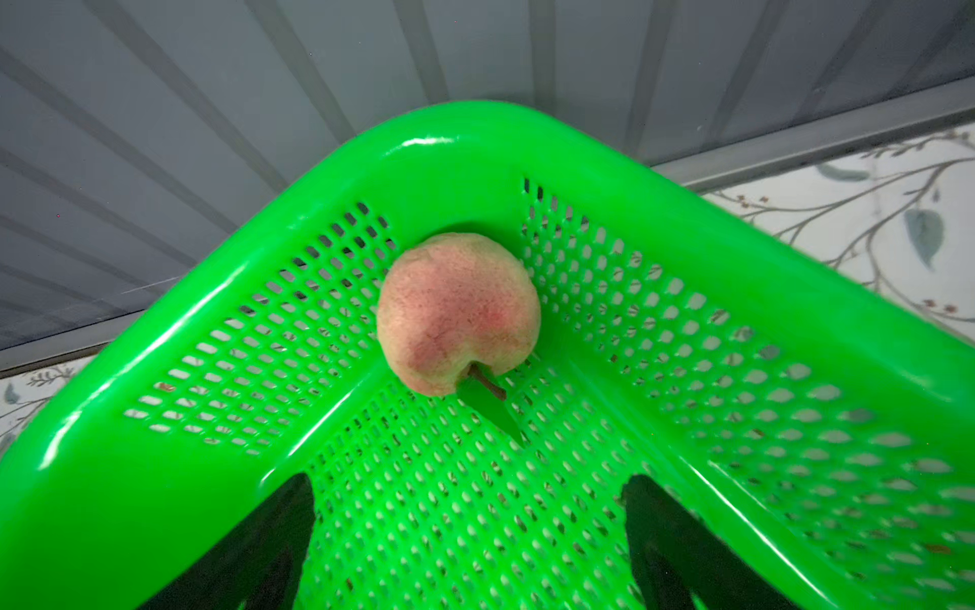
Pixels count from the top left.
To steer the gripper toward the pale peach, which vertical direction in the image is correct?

Up.

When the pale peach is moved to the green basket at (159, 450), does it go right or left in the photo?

Left.

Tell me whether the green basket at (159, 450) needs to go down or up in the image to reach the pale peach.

Up.

